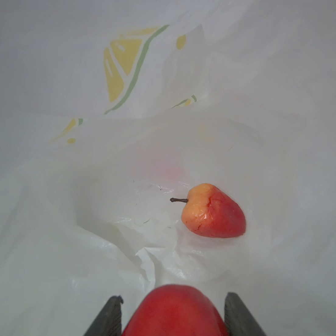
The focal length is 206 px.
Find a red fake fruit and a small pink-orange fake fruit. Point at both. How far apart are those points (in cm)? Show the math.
Red fake fruit: pixel (172, 331), depth ≈ 7.2 cm
Small pink-orange fake fruit: pixel (212, 211), depth ≈ 22.2 cm
Gap in the image plane ≈ 6.0 cm
Depth gap = 22.2 − 7.2 = 15.0 cm
Total distance = √(gap in the image plane² + depth gap²) = √(6.0² + 15.0²) = 16.2 cm
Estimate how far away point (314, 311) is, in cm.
18.5
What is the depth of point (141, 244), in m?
0.243
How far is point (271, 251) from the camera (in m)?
0.219
